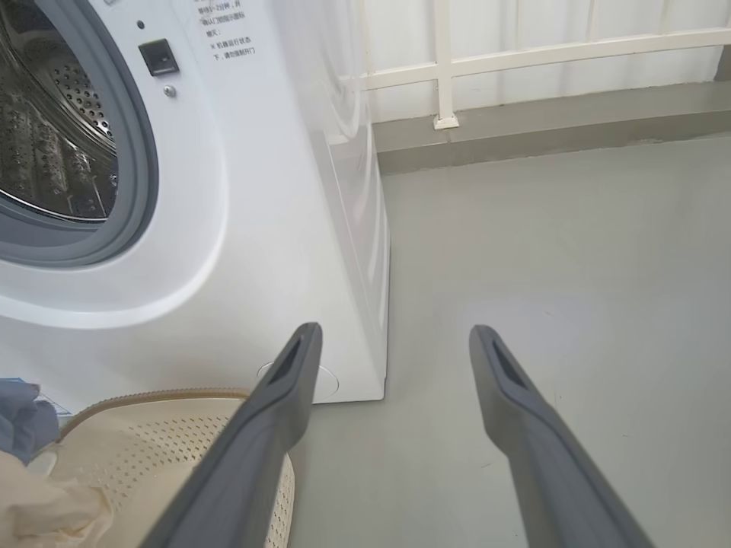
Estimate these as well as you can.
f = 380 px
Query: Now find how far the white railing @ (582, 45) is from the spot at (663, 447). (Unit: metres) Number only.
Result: 0.894
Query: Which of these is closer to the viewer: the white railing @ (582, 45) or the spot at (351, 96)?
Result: spot at (351, 96)
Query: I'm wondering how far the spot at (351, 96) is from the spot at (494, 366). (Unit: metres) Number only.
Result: 0.441
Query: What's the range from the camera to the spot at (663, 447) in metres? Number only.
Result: 0.404
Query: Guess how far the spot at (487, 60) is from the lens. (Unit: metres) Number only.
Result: 0.909
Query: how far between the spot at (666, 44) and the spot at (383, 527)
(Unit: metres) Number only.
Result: 1.154
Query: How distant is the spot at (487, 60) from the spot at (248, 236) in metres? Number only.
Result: 0.856
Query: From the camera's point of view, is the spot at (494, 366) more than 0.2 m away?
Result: No
